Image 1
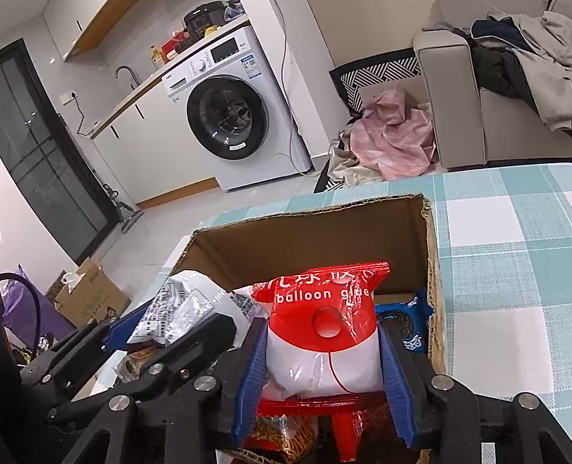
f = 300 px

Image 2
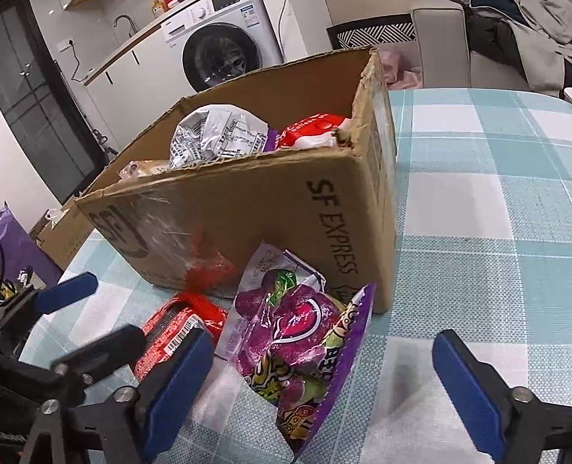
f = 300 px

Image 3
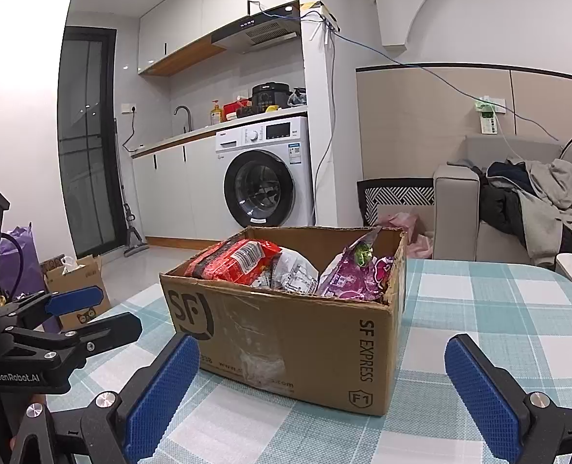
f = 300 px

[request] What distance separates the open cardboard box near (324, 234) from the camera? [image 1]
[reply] 243 millimeters.
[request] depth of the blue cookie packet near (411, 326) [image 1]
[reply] 209 millimeters.
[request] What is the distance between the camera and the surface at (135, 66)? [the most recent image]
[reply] 2636 millimeters.
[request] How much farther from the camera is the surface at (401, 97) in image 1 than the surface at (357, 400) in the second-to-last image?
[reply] 1693 millimeters.
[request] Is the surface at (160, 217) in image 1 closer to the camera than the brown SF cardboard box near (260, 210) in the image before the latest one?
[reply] Nope.
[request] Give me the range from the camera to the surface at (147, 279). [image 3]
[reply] 2149 millimeters.
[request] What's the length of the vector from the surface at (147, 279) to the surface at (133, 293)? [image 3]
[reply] 232 millimeters.
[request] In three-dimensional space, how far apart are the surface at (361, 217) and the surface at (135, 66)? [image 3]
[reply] 2911 millimeters.
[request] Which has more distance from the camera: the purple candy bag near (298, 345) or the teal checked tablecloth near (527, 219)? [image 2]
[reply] The teal checked tablecloth.
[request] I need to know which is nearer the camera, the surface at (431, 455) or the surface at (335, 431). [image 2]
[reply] The surface at (431, 455).
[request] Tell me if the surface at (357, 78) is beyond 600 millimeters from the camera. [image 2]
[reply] Nope.
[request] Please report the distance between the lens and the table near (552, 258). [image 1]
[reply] 215 millimeters.
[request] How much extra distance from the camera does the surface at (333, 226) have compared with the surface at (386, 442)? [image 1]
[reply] 70 millimeters.
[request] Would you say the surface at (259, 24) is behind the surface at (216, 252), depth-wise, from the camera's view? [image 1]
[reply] Yep.
